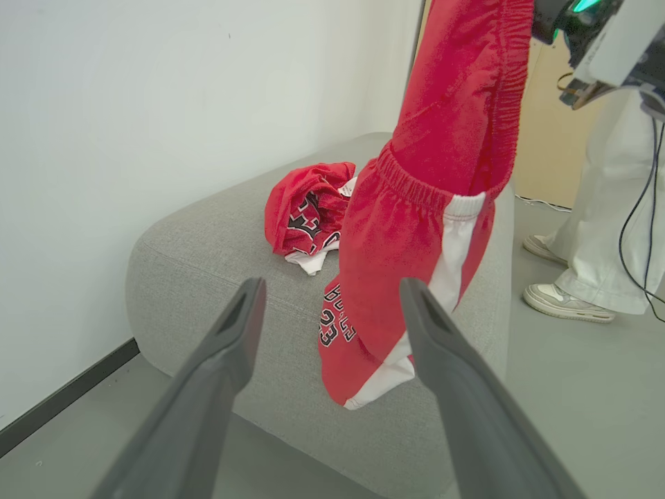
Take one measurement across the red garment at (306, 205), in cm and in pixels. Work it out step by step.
True span ≈ 10.1 cm
Edge pixels: (297, 251), (315, 165)
Apparent span = √((315 - 297)² + (251 - 165)²) = 88 px
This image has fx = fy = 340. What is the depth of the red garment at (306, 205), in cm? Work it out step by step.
Depth = focal length · true span / apparent span = 340 · 10.1 / 88 = 39.0 cm
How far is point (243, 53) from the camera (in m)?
0.659
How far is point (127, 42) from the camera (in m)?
0.460
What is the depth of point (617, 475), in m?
0.530
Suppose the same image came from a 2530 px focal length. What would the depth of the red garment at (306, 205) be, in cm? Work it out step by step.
Depth = focal length · true span / apparent span = 2530 · 10.1 / 88 = 290.4 cm
